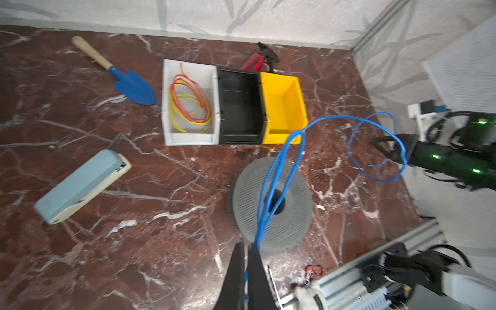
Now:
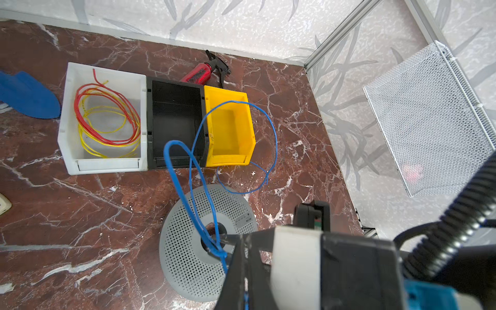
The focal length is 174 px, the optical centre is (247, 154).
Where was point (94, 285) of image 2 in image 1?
[184, 230]
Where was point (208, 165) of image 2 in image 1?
[264, 142]
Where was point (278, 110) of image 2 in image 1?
[325, 95]
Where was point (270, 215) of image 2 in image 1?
[320, 192]
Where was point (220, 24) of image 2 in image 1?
[270, 17]
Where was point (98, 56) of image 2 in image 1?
[176, 55]
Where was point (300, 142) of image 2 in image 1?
[348, 125]
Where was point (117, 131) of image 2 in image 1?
[194, 114]
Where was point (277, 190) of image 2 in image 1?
[326, 169]
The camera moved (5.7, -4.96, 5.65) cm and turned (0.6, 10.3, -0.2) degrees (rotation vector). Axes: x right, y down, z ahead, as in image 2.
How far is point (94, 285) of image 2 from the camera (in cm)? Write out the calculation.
Same point in image 1: (184, 230)
Lens distortion: small, but non-square pixels can throw off triangulation
Estimated depth ~ 30.1 cm
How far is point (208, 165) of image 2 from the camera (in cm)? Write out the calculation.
Same point in image 1: (264, 142)
Lens distortion: small
Corrected for the turn = (264, 142) rotated by (-0.6, -10.3, 0.2) degrees = (233, 144)
Parallax in x = 233 - 208 = 25 px
Pixels from centre = 233 - 247 = -14 px
Depth = (focal length * move right - pixels from centre * move ahead) / parallax = (174 * 5.7 - (-14) * 5.65) / 25 = (991.8 - (-79.1)) / 25 = 1070.9 / 25 = 42.8 cm
